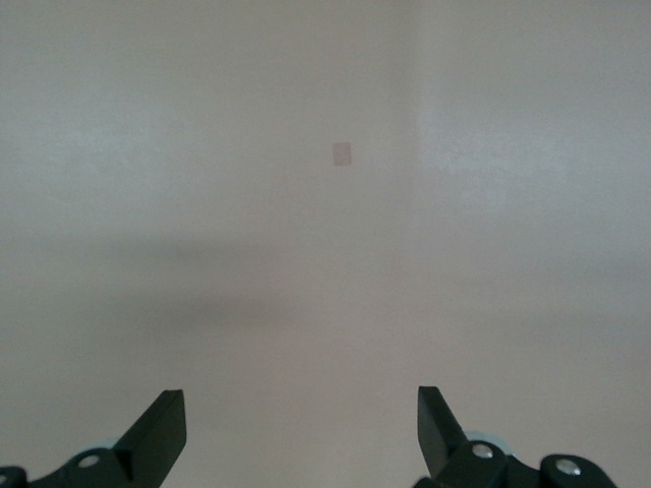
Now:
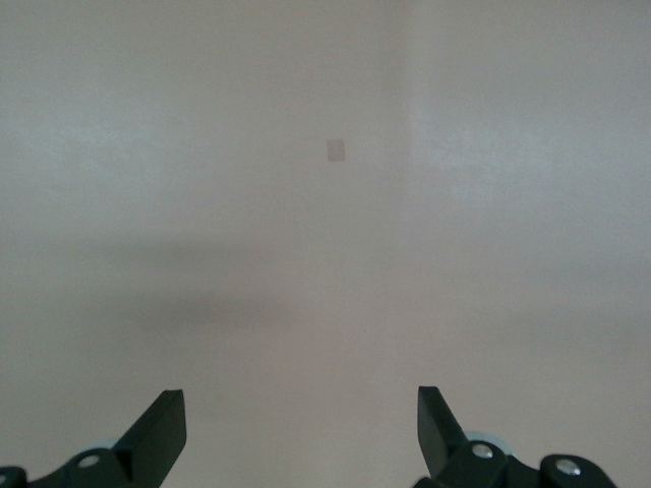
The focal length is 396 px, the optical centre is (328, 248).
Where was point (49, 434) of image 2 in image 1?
[48, 445]
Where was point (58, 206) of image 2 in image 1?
[57, 212]
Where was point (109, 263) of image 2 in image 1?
[109, 271]
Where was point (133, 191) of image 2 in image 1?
[134, 197]
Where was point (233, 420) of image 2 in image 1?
[236, 431]
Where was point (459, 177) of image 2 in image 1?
[470, 181]
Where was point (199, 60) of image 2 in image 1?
[201, 62]
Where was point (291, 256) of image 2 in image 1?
[296, 263]
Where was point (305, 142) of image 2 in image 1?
[310, 146]
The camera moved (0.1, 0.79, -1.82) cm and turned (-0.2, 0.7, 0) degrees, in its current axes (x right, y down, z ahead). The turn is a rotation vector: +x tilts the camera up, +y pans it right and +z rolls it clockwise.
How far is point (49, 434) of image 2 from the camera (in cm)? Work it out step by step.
In image 1: (48, 445)
Lens distortion: small
Without the rotation = (48, 445) rotated by (0.2, -0.7, 0) degrees = (41, 445)
Shift in y = 445 − 434 = 11 px
Pixels from centre = 445 − 248 = 197 px
Depth = (focal length × move down − pixels from centre × move ahead) / shift = (396 × 0.79 − 197 × (-1.82)) / 11 = (312.84 − (-358.54)) / 11 = 671.38 / 11 = 61.0 cm
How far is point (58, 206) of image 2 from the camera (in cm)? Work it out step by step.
In image 1: (57, 212)
Lens distortion: small
Without the rotation = (57, 212) rotated by (0.2, -0.7, 0) degrees = (50, 210)
Shift in x = 50 − 58 = -8 px, too small to triangulate
Depth by eye ≈ 56.2 cm
